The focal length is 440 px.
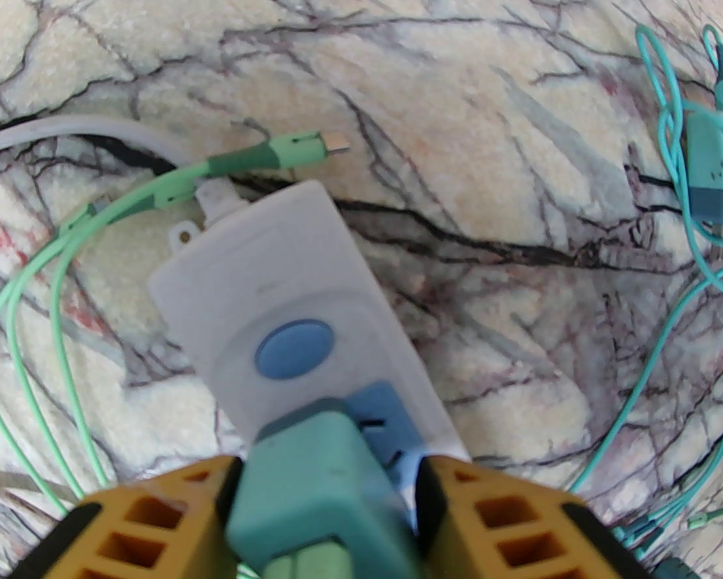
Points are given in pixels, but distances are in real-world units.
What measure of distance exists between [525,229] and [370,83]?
0.231 feet

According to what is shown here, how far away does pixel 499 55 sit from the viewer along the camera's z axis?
132 millimetres

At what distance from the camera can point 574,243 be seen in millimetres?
143

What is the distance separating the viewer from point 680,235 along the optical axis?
0.497ft

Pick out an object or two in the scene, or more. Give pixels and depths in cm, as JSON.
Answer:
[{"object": "teal plug", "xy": [317, 492], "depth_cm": 6.8}, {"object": "round blue button", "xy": [293, 350], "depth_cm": 10.2}]

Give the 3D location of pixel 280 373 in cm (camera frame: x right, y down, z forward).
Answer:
(-1.9, 2.0, 10.2)

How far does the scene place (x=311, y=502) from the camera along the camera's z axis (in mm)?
67

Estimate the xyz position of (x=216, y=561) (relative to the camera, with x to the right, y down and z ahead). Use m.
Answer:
(-0.026, 0.051, 0.065)

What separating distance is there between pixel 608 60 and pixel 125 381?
220mm

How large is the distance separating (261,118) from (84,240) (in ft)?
0.23

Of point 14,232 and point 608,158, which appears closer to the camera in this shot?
point 14,232

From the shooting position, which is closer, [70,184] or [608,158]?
[70,184]

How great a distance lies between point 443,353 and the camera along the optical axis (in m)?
0.14

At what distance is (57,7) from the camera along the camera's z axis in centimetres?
10.7

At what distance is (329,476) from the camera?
0.237ft

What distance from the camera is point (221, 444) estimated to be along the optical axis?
0.14 m

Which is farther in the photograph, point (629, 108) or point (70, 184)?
point (629, 108)

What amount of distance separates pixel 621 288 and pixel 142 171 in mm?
178
